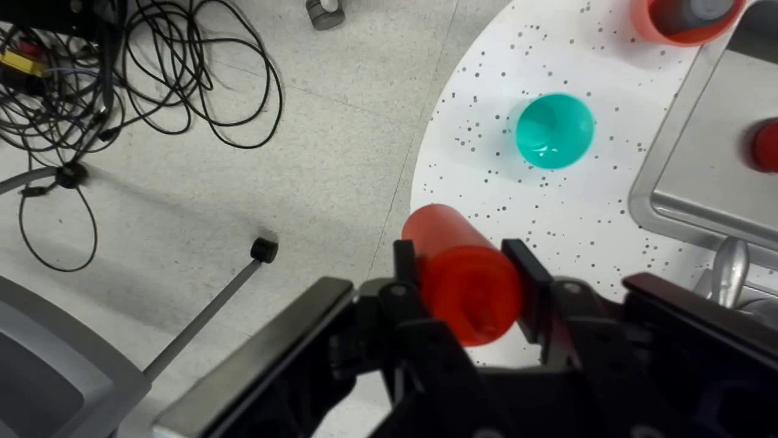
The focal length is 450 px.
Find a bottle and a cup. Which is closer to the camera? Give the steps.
Bottle: pixel (471, 295), depth ≈ 14.4 cm
Cup: pixel (554, 131), depth ≈ 29.3 cm
Compare the depths: 14.4 < 29.3
Closer: bottle
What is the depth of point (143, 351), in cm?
117.8
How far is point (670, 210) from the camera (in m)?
0.395
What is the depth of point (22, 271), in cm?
114.4
